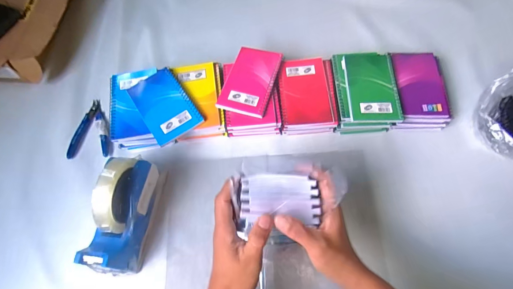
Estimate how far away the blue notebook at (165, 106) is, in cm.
49.4
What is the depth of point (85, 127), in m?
0.53
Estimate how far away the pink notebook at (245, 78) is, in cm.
50.6
